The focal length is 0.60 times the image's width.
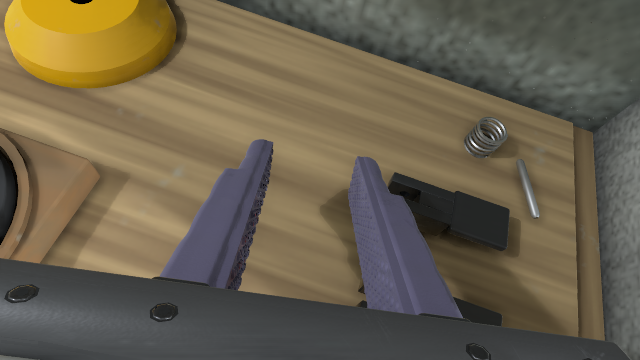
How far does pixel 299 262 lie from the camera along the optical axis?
0.239m

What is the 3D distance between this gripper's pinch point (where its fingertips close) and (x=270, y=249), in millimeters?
64

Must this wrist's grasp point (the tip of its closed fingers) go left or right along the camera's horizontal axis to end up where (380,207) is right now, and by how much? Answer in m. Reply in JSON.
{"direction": "right", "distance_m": 0.028}

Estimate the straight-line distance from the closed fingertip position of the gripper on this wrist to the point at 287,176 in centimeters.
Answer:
6.0

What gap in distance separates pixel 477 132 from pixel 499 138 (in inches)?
0.90

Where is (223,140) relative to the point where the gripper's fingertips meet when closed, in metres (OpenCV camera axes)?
(-0.063, -0.022, 0.064)

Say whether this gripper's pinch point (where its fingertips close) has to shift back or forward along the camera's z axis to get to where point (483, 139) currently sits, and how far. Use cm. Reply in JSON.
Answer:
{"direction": "forward", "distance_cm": 7.2}

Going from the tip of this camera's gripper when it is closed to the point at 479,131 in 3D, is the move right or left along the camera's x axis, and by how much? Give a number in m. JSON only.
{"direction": "right", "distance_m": 0.120}

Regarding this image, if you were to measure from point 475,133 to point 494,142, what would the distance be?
2.8 centimetres

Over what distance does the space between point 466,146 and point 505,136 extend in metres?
0.028

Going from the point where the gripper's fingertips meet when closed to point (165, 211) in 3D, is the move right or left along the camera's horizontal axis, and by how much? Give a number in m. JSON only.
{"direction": "left", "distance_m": 0.092}

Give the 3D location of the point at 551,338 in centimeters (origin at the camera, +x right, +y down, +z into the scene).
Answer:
(4.8, 3.3, 8.1)

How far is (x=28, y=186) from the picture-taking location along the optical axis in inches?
8.28

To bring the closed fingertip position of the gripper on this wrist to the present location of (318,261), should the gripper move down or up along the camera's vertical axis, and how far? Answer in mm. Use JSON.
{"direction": "down", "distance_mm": 56}

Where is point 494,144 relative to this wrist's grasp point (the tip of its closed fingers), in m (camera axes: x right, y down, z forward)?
(0.130, -0.020, 0.072)

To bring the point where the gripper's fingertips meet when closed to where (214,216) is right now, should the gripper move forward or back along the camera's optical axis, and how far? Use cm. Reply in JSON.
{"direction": "back", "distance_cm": 8.7}

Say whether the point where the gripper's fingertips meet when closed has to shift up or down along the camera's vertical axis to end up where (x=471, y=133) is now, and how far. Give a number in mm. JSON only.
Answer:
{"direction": "up", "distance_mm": 30}

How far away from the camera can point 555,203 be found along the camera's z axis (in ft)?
0.945

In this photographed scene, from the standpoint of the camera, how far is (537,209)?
27.6cm

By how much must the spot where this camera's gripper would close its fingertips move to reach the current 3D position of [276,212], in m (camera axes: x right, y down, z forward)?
(-0.024, 0.027, 0.044)
